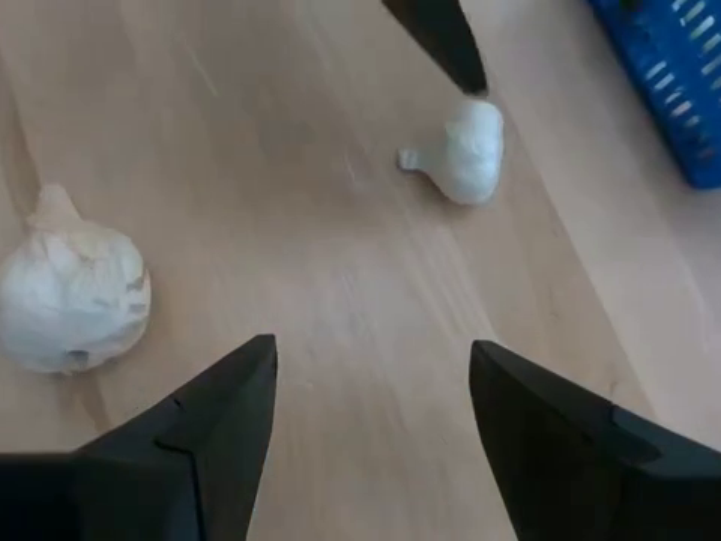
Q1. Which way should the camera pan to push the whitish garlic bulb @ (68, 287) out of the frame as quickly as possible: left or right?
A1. Right

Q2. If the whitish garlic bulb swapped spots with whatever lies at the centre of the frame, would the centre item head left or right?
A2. Left

